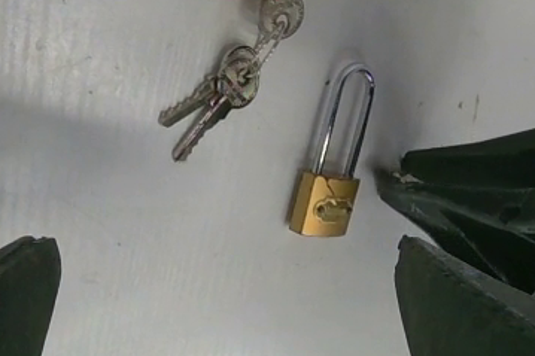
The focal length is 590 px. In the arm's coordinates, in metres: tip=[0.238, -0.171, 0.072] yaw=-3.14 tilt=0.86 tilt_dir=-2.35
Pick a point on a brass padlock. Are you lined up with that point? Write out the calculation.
Brass padlock: pixel (322, 207)
Going straight down, the gripper lands at: (114, 191)
Gap right in the image ~ 0.088 m
Gap up in the image ~ -0.022 m
Image right, in the arm's axes = (cos(yaw), sin(yaw)) = (cos(-3.14), sin(-3.14)) = (-1.000, -0.002)
Image up, in the arm's axes = (-sin(yaw), cos(yaw)) = (0.002, -1.000)
Move = gap right * image right + gap up * image up = 0.088 * (-1.000, -0.002) + (-0.022) * (0.002, -1.000) = (-0.088, 0.022) m
New position = tip + move = (0.238, -0.171) + (-0.088, 0.022) = (0.150, -0.149) m
Length of the move = sqrt((-0.088)**2 + 0.022**2) = 0.091 m
Lined up (within 0.02 m)? 0.091 >= 0.02, so no
